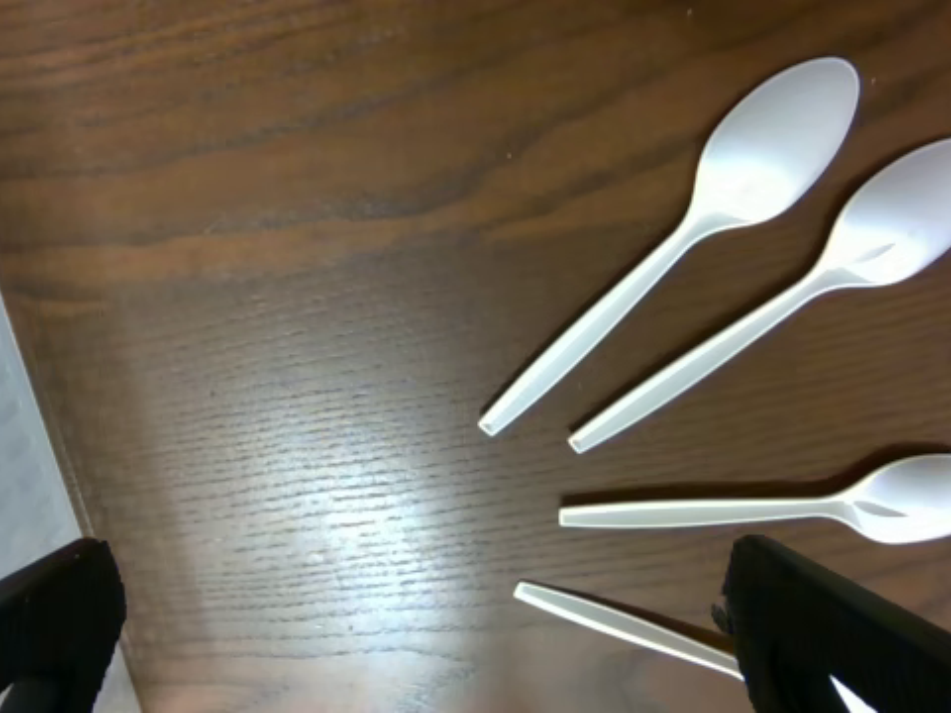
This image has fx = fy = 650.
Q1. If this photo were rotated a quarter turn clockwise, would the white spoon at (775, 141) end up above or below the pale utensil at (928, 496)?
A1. above

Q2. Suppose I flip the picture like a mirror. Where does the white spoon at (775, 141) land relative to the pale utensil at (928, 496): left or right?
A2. right

